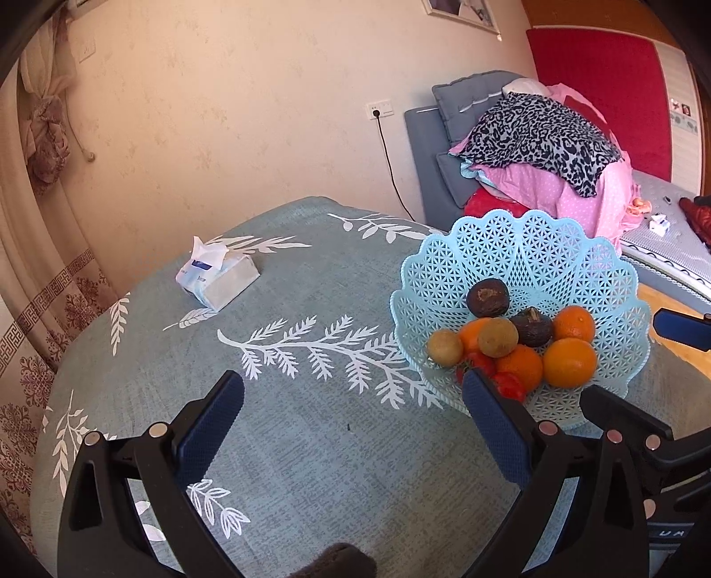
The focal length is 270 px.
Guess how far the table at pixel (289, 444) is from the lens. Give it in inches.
Depth: 7.2 inches.
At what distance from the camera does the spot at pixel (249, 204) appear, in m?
I'd say 1.082 metres.
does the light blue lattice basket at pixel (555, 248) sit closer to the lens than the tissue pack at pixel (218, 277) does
yep
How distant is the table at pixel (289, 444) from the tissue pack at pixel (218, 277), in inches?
I get 9.7 inches.
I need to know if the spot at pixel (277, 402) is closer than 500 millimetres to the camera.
yep
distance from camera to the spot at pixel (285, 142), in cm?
I'd say 105.6 centimetres.
